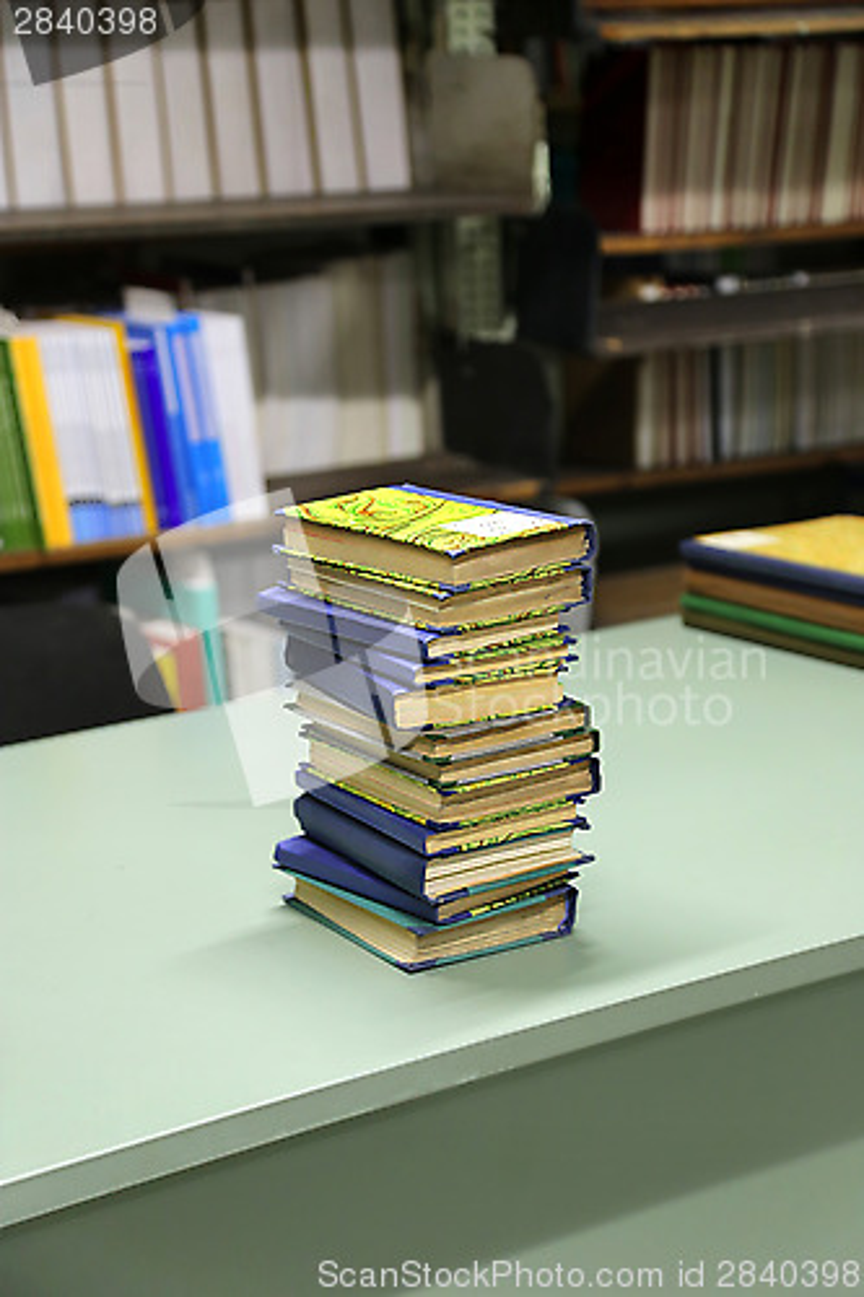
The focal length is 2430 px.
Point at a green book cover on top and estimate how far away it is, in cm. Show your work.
Pixel: (426, 517)
Endpoints: (284, 509), (566, 527)
Size in pixels = sqrt((566 - 284)^2 + (527 - 509)^2) = 283 px
Physical size: about 17.4 cm
Depth = focal length * physical size / size in pixels = 2430 * 17.4 / 283 = 149.4 cm
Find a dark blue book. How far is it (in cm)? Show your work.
Pixel: (395, 631)
Endpoints: (260, 610), (569, 636)
Size in pixels = sqrt((569 - 260)^2 + (636 - 610)^2) = 310 px
Physical size: about 19.0 cm
Depth = focal length * physical size / size in pixels = 2430 * 19.0 / 310 = 148.9 cm
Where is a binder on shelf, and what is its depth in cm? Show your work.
Pixel: (234, 411)
Endpoints: (219, 312), (252, 517)
Size in pixels = sqrt((252 - 219)^2 + (517 - 312)^2) = 208 px
Physical size: about 23.9 cm
Depth = focal length * physical size / size in pixels = 2430 * 23.9 / 208 = 279.2 cm
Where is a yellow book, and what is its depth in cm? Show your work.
Pixel: (133, 413)
Endpoints: (102, 317), (156, 530)
Size in pixels = sqrt((156 - 102)^2 + (530 - 317)^2) = 220 px
Physical size: about 24.7 cm
Depth = focal length * physical size / size in pixels = 2430 * 24.7 / 220 = 272.8 cm
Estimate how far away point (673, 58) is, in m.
3.051
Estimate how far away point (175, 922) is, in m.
1.557
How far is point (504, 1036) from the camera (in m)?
1.391
